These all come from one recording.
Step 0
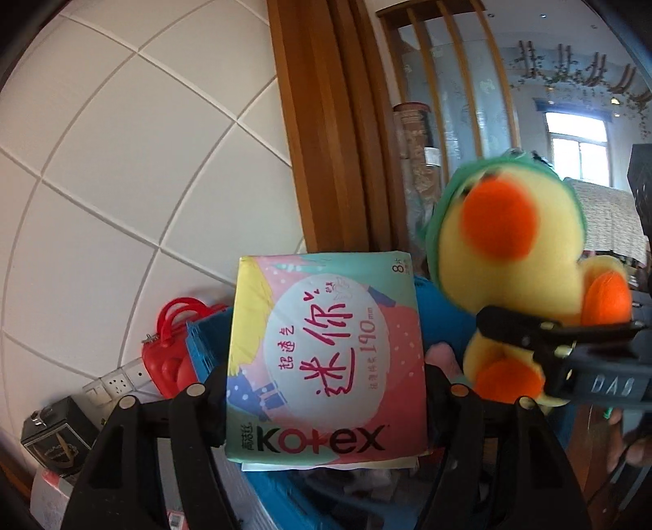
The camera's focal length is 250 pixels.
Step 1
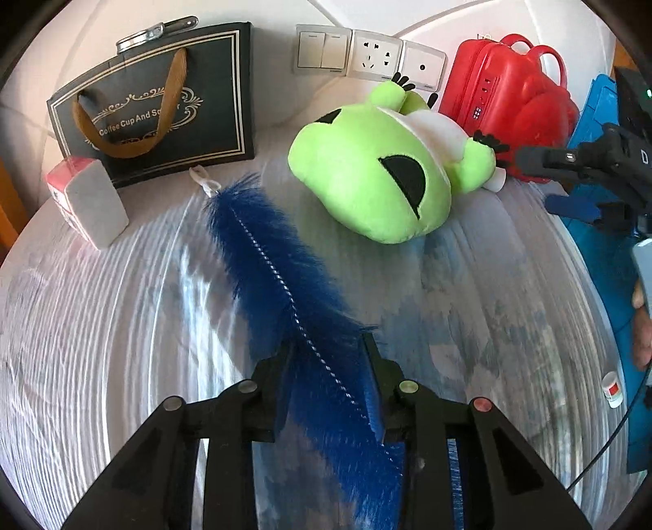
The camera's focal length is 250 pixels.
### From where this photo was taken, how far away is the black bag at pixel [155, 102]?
17.4 cm

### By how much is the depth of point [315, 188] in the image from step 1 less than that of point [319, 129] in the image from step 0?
50.4 cm

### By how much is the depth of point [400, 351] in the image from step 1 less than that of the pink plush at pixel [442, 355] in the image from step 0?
23.4 cm

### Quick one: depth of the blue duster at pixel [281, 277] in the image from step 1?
13.3 cm

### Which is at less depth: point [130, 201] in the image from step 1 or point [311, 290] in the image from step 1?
point [311, 290] in the image from step 1

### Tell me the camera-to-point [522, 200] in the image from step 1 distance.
31.3 cm

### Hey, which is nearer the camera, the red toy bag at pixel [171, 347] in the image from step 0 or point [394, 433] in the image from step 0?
point [394, 433] in the image from step 0

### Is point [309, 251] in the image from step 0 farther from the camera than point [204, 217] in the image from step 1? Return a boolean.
true

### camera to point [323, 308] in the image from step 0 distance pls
9.0 cm

